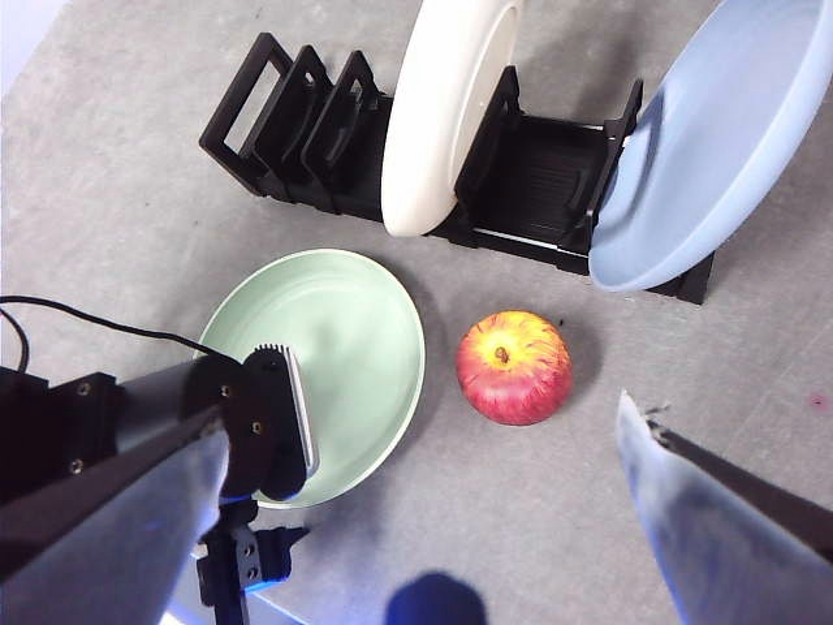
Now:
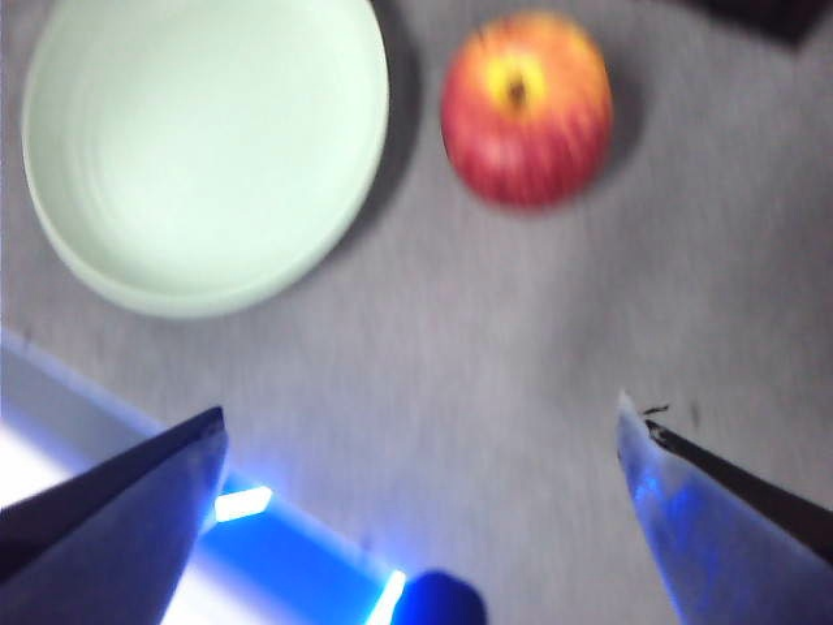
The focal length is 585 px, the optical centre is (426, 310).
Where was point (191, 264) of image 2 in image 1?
hidden
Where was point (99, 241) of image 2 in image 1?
hidden
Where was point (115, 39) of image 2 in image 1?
[249, 320]
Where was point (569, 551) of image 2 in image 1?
out of view
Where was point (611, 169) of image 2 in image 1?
[583, 391]
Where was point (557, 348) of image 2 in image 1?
[558, 527]
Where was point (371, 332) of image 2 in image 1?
[421, 519]
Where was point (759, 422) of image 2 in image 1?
hidden
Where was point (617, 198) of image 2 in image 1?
[590, 411]
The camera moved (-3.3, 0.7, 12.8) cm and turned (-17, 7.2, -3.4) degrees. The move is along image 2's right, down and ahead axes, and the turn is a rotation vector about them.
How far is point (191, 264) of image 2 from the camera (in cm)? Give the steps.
Match in image 1: hidden, so can't triangulate
Depth by eye: about 31.1 cm
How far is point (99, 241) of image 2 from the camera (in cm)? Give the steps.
Match in image 1: hidden, so can't triangulate
Depth by eye: about 31.6 cm
